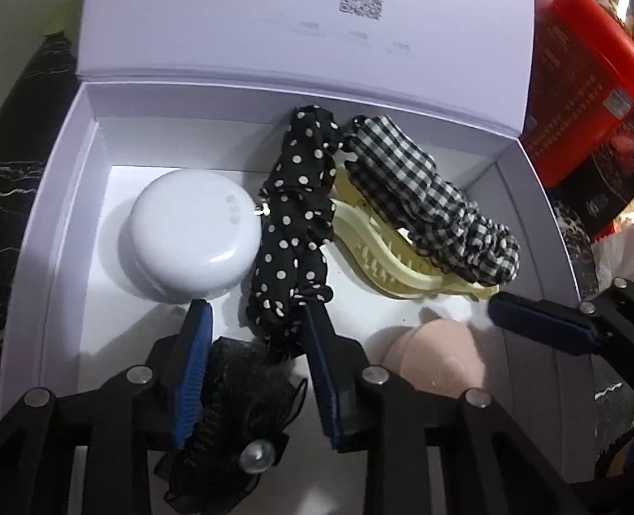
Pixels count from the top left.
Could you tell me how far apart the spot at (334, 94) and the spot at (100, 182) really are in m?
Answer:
0.110
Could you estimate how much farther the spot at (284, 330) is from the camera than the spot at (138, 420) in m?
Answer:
0.063
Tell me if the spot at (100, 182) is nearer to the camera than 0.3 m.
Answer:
Yes.
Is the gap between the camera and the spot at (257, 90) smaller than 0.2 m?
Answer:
Yes.
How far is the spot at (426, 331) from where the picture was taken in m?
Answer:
0.139
